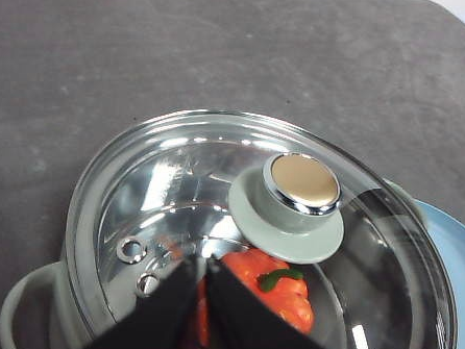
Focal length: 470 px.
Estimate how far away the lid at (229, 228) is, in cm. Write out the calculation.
Real size ≈ 23.9 cm
Edge pixels: (69, 213), (435, 249)
Apparent size = √((435 - 69)² + (249 - 213)²) = 368 px
Distance = focal length × real size / apparent size = 470 × 23.9 / 368 = 30.5 cm
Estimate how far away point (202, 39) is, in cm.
71.8
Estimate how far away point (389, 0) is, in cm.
103.0
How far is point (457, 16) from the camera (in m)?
1.145
